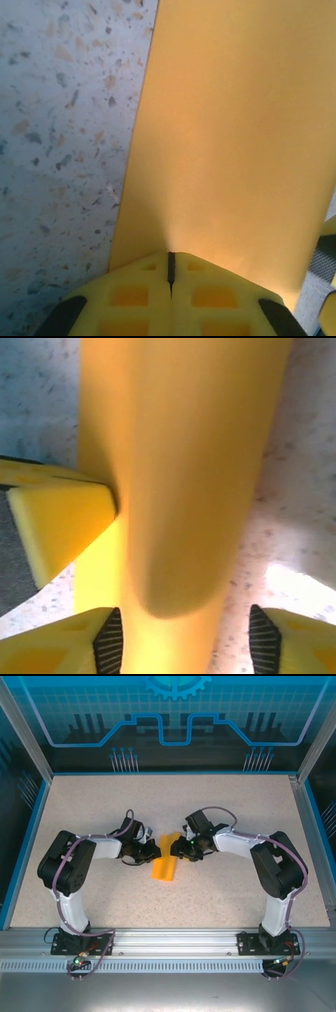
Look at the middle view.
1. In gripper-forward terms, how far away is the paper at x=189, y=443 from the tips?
Approx. 22 millimeters.
